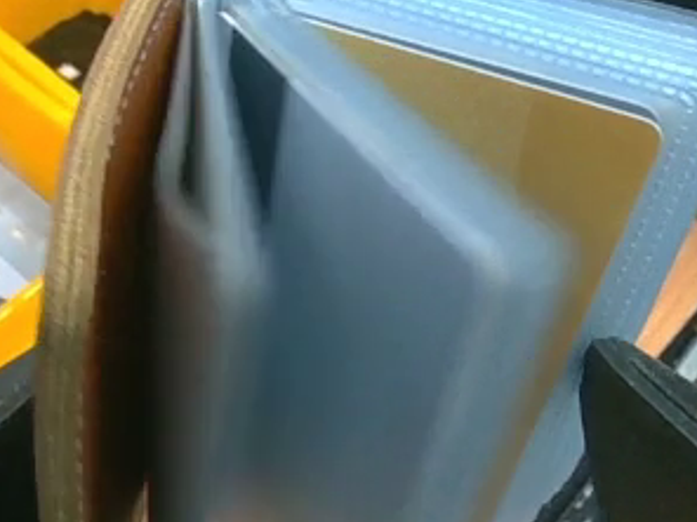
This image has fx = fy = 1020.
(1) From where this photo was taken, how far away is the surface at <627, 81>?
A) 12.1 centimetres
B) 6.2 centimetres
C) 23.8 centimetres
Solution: A
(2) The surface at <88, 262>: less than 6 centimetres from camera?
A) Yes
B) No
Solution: B
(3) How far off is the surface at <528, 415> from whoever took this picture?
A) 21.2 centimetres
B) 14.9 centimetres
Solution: B
